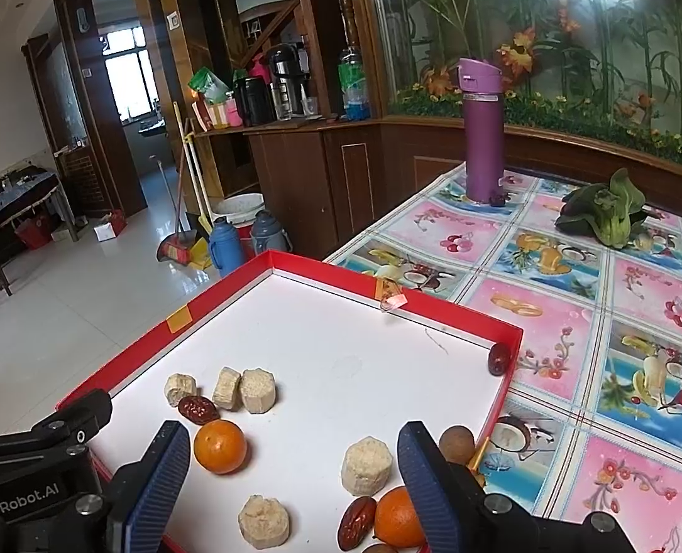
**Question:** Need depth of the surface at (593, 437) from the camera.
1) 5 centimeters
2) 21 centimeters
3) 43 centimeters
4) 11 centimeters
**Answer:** 2

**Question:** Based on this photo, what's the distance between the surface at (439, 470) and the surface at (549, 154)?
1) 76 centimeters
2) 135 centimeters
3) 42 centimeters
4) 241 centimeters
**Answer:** 2

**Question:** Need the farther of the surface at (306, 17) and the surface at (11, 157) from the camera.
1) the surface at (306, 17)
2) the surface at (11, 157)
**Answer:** 2

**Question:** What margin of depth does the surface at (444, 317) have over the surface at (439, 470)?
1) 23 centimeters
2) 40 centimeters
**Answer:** 1

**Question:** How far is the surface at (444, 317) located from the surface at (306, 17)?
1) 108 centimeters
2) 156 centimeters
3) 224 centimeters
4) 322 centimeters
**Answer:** 2

